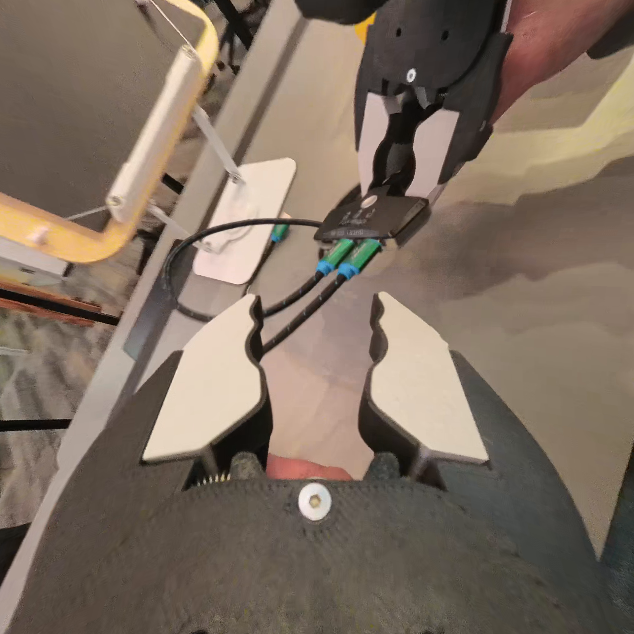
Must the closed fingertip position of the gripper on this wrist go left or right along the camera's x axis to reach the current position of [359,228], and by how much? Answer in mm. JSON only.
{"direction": "right", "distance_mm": 31}

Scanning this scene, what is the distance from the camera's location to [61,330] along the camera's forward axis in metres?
2.720

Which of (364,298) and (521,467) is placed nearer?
(521,467)

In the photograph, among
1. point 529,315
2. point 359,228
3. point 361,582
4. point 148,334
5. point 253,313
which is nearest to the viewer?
point 361,582

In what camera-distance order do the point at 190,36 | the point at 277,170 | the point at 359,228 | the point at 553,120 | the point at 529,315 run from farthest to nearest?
1. the point at 277,170
2. the point at 190,36
3. the point at 553,120
4. the point at 529,315
5. the point at 359,228

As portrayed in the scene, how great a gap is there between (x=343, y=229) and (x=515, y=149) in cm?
20.7

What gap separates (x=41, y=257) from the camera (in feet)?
9.635

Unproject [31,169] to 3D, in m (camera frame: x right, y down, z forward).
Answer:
(-0.294, -0.152, 0.274)

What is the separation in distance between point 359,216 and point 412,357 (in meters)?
0.150

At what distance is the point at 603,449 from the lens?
0.580 feet

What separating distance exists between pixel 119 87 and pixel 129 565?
42.9cm

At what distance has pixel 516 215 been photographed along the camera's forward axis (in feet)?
0.803

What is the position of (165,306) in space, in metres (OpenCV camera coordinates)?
(-0.291, -0.020, 0.513)

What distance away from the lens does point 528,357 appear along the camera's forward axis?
0.692 ft

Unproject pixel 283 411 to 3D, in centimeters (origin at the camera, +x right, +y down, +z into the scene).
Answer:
(-4.0, 11.1, 31.2)

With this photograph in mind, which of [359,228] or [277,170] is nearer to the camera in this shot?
[359,228]

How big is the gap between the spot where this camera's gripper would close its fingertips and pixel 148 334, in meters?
0.500

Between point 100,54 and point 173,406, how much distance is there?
43.2 centimetres

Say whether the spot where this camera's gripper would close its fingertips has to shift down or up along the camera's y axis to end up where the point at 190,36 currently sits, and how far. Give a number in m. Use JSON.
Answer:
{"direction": "up", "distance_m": 0.323}

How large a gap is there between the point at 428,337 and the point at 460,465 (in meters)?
0.045

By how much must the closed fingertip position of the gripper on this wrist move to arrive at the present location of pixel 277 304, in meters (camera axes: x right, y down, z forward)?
(-0.034, 0.000, 0.089)

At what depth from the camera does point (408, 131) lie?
211mm

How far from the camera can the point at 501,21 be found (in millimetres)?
133

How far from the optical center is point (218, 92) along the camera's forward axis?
8.085ft

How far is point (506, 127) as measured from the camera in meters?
0.273

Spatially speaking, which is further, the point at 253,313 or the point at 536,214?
the point at 536,214

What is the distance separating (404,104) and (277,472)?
306 mm
